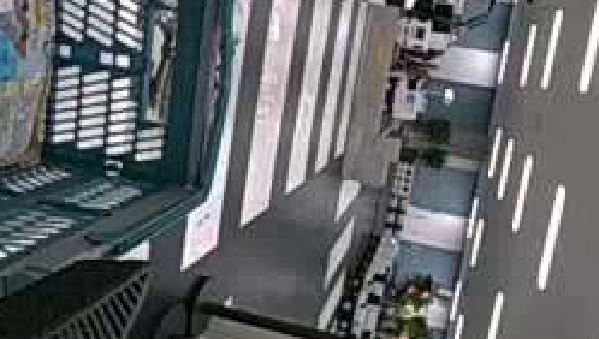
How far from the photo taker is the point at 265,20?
2.99 metres

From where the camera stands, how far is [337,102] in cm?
549.6

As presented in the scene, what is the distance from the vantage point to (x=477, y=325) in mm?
10024

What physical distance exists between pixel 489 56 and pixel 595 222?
32.217 ft

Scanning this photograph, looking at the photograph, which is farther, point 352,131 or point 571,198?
point 352,131

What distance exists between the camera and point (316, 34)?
4.08m

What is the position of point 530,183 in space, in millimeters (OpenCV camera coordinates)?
(3560, 228, 7809)

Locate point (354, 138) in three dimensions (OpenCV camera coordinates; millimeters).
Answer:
(731, -414, 6776)

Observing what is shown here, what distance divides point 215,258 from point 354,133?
4.00 m

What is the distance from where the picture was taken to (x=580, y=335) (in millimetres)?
4540

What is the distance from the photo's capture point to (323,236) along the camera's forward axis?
632.6 centimetres

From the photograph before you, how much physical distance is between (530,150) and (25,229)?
8.82 meters

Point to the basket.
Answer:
[217,61]

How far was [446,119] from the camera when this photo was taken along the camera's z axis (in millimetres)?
14162

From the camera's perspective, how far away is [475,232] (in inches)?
509.69

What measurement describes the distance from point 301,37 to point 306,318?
3842 mm

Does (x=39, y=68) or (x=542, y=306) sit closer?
(x=39, y=68)

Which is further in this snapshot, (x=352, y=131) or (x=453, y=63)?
(x=453, y=63)
